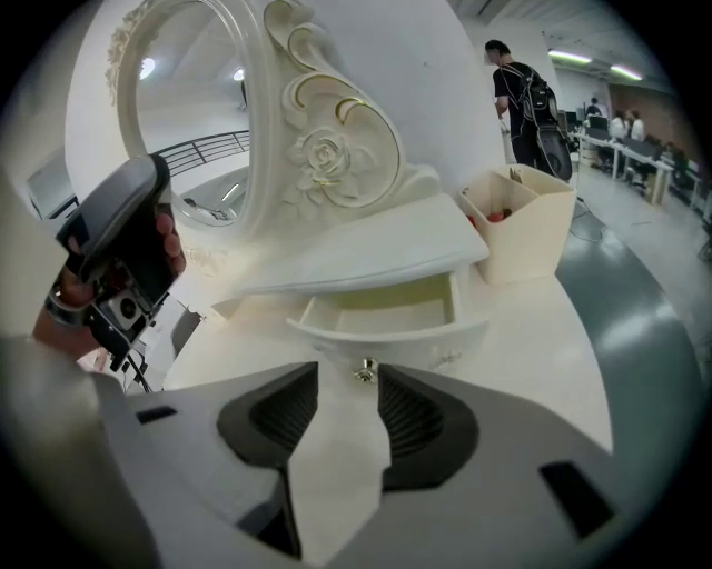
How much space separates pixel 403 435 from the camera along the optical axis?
0.067 m

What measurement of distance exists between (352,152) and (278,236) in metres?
0.203

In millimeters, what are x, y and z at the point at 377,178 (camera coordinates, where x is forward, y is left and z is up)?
(193, -32, 133)

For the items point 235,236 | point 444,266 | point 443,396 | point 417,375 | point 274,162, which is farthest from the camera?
point 235,236

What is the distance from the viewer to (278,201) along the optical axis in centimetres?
24.4

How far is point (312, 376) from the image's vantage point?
0.287ft

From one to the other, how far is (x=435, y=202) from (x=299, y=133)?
7.41 inches

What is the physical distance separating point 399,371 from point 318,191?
0.780 feet

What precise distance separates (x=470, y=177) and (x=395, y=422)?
0.931 feet

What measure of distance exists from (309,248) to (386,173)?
0.477 ft

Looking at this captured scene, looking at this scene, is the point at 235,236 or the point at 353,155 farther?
the point at 235,236

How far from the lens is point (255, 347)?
0.294 metres

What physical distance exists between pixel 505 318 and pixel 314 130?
0.304 m

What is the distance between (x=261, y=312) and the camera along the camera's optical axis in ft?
1.189

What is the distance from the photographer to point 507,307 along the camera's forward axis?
14.6 cm

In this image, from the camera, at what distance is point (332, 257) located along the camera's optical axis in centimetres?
18.7

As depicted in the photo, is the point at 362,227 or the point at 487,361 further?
the point at 362,227

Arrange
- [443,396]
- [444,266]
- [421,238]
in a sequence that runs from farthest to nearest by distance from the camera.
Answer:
[421,238], [444,266], [443,396]

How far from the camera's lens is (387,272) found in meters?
0.129

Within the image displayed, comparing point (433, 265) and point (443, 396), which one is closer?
point (443, 396)

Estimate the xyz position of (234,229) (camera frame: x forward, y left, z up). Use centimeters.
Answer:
(29.9, 24.5, 11.1)

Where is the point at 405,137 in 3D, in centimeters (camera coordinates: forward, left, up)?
(17.0, -6.8, 18.7)

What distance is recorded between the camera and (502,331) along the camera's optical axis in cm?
13.4
